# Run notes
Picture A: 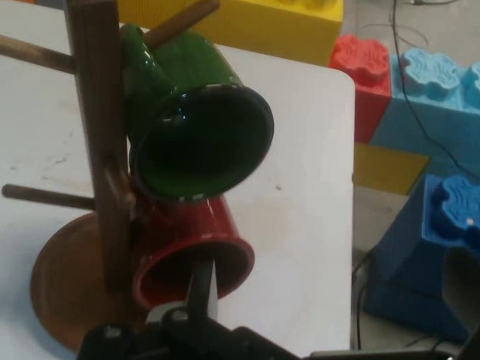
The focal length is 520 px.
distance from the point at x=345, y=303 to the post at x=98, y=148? It's about 29.7 centimeters.
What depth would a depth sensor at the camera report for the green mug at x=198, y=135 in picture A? Depth: 35.4 centimeters.
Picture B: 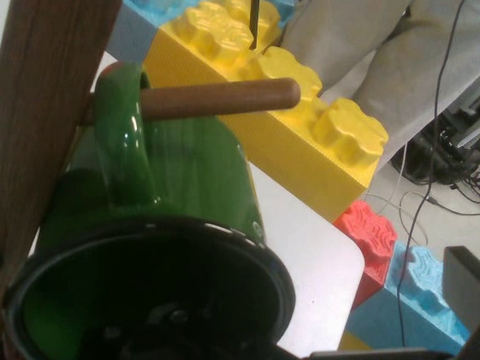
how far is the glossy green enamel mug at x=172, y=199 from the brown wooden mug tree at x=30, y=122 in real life Best guess: 4.2 centimeters.
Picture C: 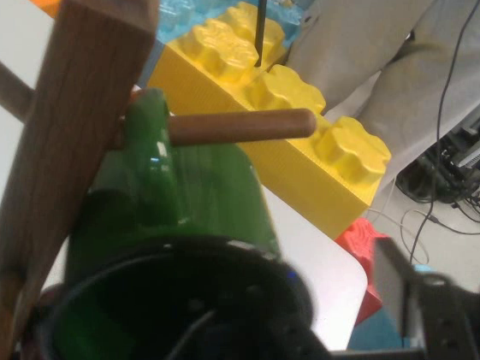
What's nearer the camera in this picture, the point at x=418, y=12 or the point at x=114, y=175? The closer one is the point at x=114, y=175.
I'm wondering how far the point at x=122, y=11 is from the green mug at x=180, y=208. Looks like 5.6 centimeters.
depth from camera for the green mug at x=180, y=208 Approximately 14.8 centimeters.
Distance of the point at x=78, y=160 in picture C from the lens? Depth: 14.7 centimeters.
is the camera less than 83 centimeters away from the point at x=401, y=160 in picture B No.
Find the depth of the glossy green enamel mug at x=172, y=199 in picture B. 14.5 centimeters, roughly.
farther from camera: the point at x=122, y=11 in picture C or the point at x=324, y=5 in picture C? The point at x=324, y=5 in picture C sits farther back.
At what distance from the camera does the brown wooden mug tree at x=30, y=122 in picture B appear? I'd say 13.5 centimeters.
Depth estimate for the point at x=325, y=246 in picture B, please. Roughly 56.0 centimeters from the viewpoint.
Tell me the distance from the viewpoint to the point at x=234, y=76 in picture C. Maybe 87.2 centimeters.
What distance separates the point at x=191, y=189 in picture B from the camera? Roughly 15.3 centimeters.
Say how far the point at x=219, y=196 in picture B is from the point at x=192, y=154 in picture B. Straight line: 1.8 centimeters.
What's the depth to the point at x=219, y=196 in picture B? Its depth is about 15.8 centimeters.
